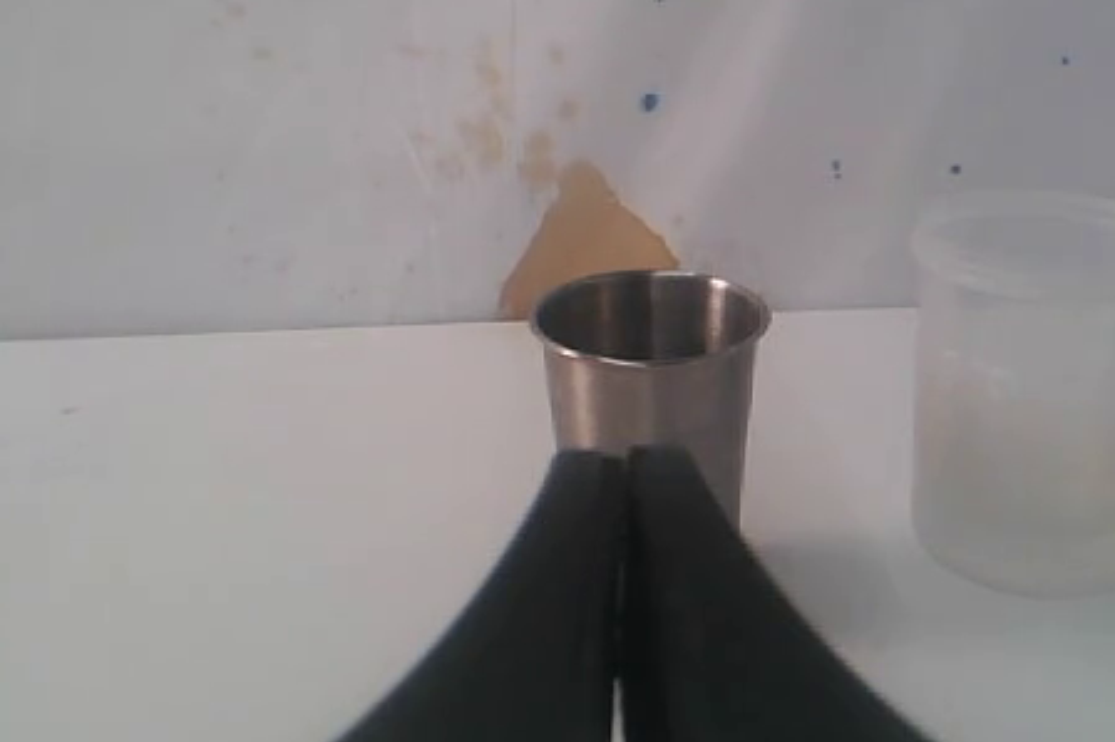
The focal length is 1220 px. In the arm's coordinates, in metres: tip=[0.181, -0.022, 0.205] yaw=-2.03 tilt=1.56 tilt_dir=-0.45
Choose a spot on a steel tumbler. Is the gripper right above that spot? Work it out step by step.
Steel tumbler: pixel (654, 393)
Going straight down, the gripper lands: below the picture
Error right in the picture ≈ 0.015 m
Error up in the picture ≈ 0.252 m
Picture right, in the arm's axes = (cos(yaw), sin(yaw)) = (cos(-2.03), sin(-2.03)) = (-0.443, -0.896)
Picture up, in the arm's axes = (-sin(yaw), cos(yaw)) = (0.896, -0.443)
Move = error right · picture right + error up · picture up = 0.015 · (-0.443, -0.896) + 0.252 · (0.896, -0.443) = (0.219, -0.125) m
New position = tip + move = (0.181, -0.022) + (0.219, -0.125) = (0.400, -0.147) m
Length of the move = √(0.219² + (-0.125)²) = 0.252 m
Lined up (within 0.02 m)? 0.252 ≥ 0.02, so no
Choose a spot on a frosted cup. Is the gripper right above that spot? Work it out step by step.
Frosted cup: pixel (1041, 393)
Going straight down, the gripper lands: below the picture
Error right in the picture ≈ 0.156 m
Error up in the picture ≈ 0.288 m
Picture right, in the arm's axes = (cos(yaw), sin(yaw)) = (cos(-2.03), sin(-2.03)) = (-0.443, -0.896)
Picture up, in the arm's axes = (-sin(yaw), cos(yaw)) = (0.896, -0.443)
Move = error right · picture right + error up · picture up = 0.156 · (-0.443, -0.896) + 0.288 · (0.896, -0.443) = (0.189, -0.267) m
New position = tip + move = (0.181, -0.022) + (0.189, -0.267) = (0.370, -0.289) m
Length of the move = √(0.189² + (-0.267)²) = 0.327 m
Lined up (within 0.02 m)? 0.327 ≥ 0.02, so no
